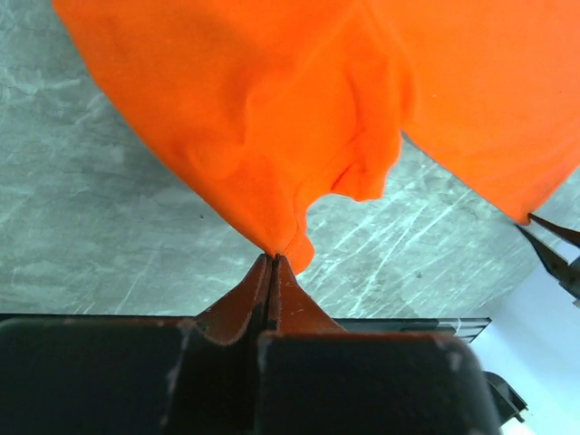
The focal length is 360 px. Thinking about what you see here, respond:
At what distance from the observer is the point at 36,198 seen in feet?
0.51

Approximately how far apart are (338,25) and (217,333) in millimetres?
153

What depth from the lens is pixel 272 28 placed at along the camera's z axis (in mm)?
155

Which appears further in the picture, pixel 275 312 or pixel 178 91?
pixel 178 91

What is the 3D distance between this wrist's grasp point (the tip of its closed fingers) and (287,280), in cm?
3.9

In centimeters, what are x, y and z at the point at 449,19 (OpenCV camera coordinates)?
(9.5, -11.8, 20.6)

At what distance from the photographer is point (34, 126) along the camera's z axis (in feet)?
0.45

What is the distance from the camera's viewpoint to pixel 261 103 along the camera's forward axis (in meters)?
0.17

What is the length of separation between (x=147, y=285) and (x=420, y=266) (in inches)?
11.79

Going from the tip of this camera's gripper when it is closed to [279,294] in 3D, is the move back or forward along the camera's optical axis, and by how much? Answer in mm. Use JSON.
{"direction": "back", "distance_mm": 52}

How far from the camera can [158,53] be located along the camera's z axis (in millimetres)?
141

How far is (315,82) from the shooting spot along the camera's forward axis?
184 mm

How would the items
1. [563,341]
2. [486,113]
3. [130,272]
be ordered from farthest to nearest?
[563,341] > [486,113] > [130,272]

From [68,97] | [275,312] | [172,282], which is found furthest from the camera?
[172,282]

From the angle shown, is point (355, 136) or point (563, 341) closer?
point (355, 136)

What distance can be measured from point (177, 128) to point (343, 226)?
0.523 feet

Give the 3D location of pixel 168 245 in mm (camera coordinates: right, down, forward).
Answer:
(-70, 15, 206)

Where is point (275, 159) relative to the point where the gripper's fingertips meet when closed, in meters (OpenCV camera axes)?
(-0.002, -0.051, 0.048)

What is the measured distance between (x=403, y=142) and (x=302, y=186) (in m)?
0.09

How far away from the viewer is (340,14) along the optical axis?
0.16m

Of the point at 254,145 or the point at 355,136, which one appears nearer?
the point at 254,145

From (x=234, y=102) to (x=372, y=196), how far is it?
4.64 inches

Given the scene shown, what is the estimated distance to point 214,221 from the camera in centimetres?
21.3

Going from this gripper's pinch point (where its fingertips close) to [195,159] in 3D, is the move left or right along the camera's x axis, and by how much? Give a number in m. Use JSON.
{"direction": "left", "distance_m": 0.038}

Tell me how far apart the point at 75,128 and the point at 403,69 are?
0.552 ft

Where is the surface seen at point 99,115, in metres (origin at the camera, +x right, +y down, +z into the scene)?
(-0.079, -0.044, 0.147)

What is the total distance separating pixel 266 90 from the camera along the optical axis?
0.556ft
